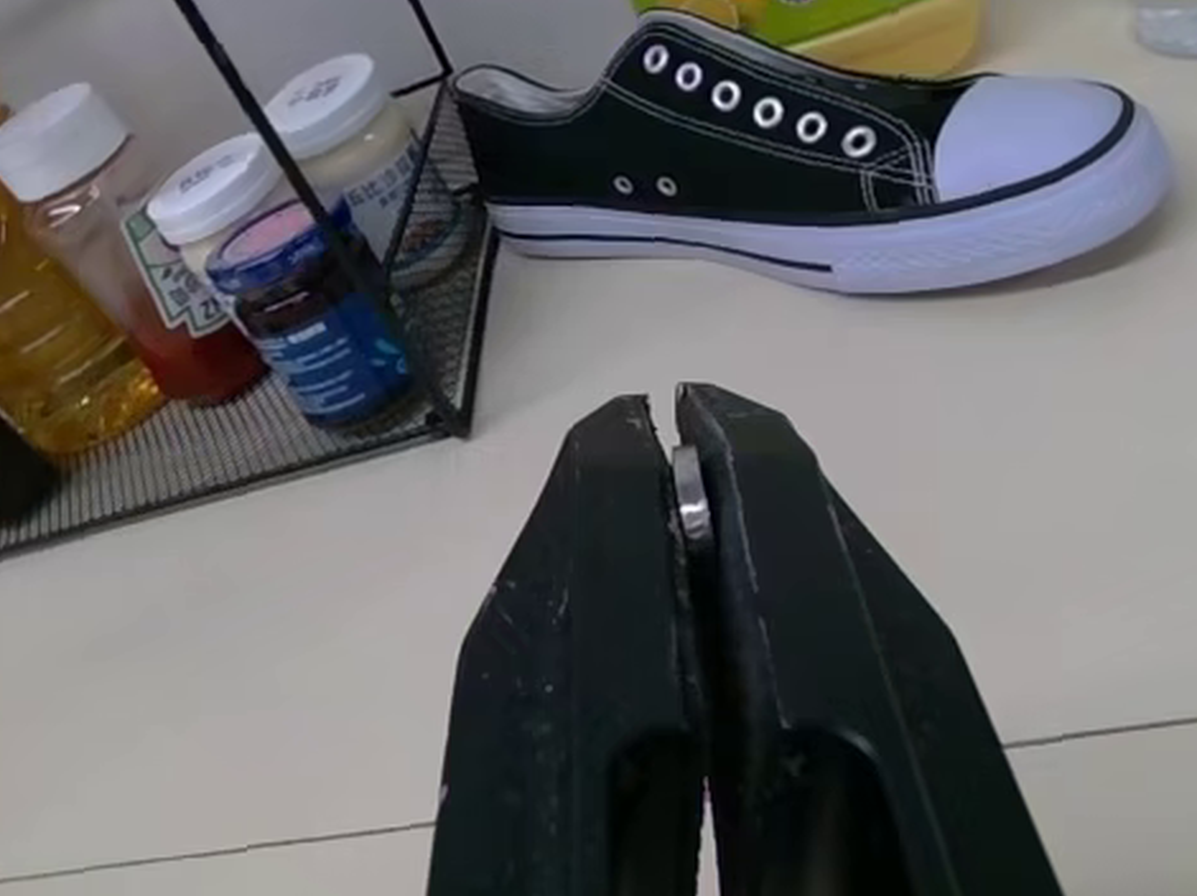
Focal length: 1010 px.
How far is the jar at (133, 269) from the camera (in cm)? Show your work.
Physical size ≈ 14.7 cm
Edges: (31, 104), (215, 401)
Size in the image = √((215 − 31)² + (401 − 104)²) = 349 px
Depth = focal length × physical size ÷ size in the image = 1010 × 14.7 ÷ 349 = 42.5 cm
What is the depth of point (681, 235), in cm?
39.0
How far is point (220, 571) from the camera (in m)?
0.375
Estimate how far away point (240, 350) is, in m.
0.455
